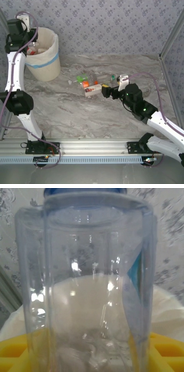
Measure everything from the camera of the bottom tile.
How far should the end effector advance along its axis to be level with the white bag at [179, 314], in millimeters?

Around 88 millimeters forward.

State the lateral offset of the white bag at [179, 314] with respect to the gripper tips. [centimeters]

About 11.5 centimeters to the right.

